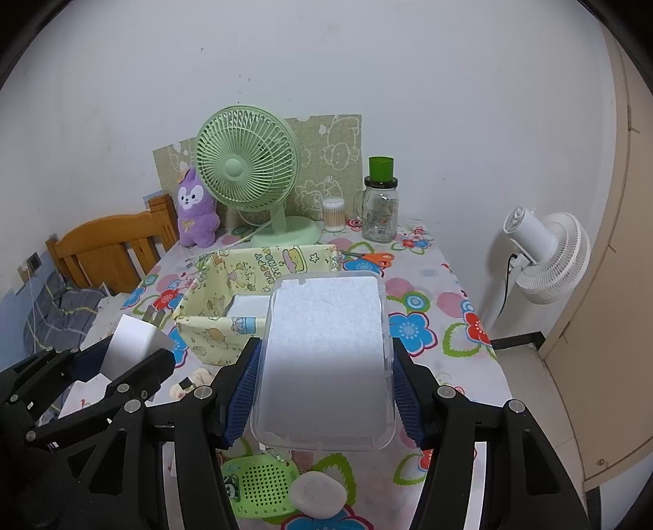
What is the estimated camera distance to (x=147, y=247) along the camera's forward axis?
70.5 cm

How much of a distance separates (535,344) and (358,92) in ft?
4.826

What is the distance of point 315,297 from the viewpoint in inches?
4.63

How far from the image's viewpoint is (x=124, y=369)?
4.12 inches

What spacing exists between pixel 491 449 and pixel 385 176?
497 mm

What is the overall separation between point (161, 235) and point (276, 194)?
477 millimetres

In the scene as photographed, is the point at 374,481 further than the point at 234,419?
Yes

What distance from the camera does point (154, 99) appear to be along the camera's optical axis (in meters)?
0.471

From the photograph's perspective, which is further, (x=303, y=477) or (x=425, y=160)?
(x=425, y=160)

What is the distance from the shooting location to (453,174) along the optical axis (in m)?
0.597

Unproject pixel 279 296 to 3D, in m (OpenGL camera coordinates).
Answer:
(-0.023, -0.015, -0.120)

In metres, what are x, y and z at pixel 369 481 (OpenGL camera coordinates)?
(0.044, -0.213, -0.177)

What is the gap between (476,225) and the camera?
0.673 m

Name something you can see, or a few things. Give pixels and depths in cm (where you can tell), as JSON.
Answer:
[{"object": "white oval case", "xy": [319, 494], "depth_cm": 15.9}, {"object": "box", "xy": [245, 261], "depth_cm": 38.4}, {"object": "clear plastic case", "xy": [327, 359]}]

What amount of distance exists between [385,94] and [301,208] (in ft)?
1.249

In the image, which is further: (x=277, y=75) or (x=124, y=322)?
(x=277, y=75)

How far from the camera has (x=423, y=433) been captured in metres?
0.058

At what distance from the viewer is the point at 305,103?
51.9cm
